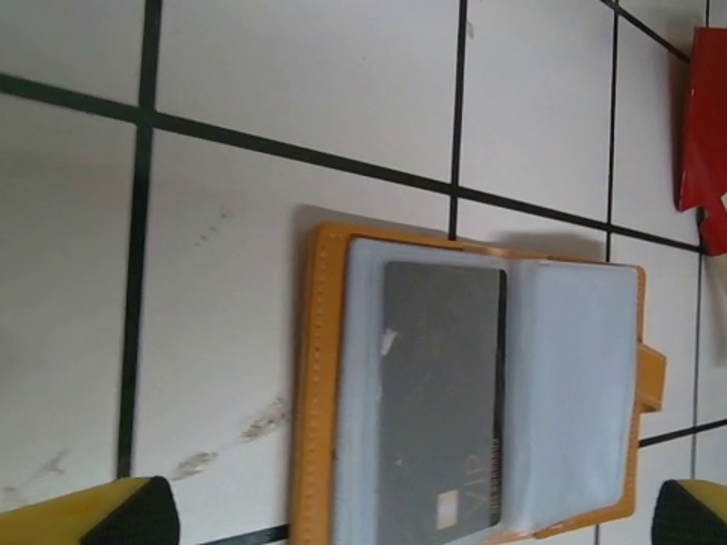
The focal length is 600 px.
**Question:** For a straight-on approach to the red spatula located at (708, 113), what lateral and vertical repositioning does the gripper need first? Round it.
**Answer:** 15 centimeters right and 2 centimeters up, roughly.

**Question:** From the camera, how far is the card holder located at (504, 440)? Round it.
**Answer:** Depth: 20 centimeters.

**Question:** State the distance between the gripper fingertips and the grey credit card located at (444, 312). Round it.
**Answer:** Looks like 9 centimeters.

**Question:** After going 60 centimeters forward, am I still short of the red spatula? (Y/N)
**Answer:** N

**Question:** Sideways, where's the card holder located at (504, 440) compared to the fingertips? Round it.
**Answer:** It's 3 centimeters right.

